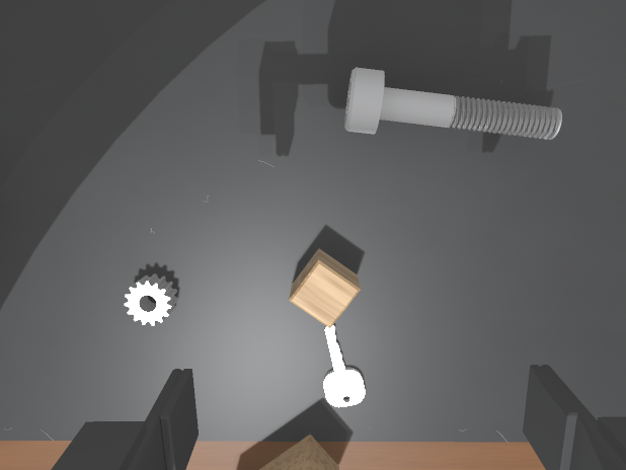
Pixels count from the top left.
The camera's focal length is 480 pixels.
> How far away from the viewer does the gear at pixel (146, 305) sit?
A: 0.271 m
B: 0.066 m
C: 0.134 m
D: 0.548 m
A: 0.271 m
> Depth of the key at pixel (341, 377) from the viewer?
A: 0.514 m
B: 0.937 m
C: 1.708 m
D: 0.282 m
D: 0.282 m
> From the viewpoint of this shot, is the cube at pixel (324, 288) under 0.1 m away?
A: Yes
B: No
B: No
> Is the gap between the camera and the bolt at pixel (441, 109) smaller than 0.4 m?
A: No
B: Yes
B: Yes
